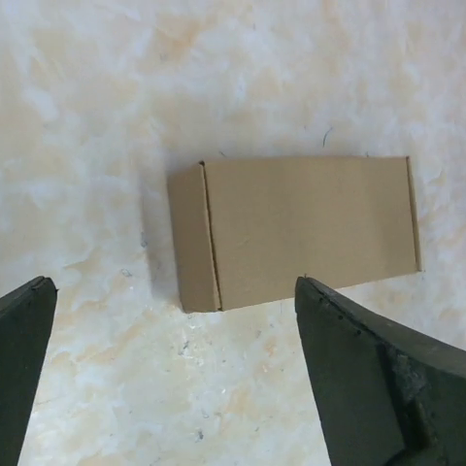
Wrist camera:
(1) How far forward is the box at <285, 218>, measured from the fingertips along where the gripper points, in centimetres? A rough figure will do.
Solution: That'd be 10 cm.
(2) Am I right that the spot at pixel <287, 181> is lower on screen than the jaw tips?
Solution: No.
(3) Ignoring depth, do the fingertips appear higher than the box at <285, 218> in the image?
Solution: No.
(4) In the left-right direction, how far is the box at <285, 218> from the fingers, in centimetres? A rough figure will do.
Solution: Best guess: 7 cm right.
